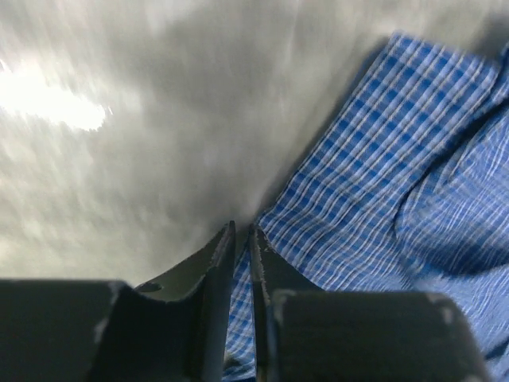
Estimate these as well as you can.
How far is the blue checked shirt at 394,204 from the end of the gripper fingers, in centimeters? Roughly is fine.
The gap is 7 cm.
